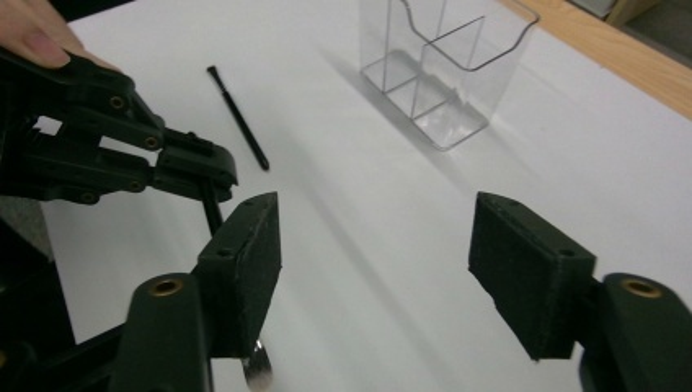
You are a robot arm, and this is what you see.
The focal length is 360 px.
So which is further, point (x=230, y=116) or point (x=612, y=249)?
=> point (x=230, y=116)
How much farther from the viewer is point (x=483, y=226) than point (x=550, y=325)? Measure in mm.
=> approximately 26 mm
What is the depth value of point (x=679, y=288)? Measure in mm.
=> approximately 237 mm
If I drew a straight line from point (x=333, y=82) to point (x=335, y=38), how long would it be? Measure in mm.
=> approximately 68 mm
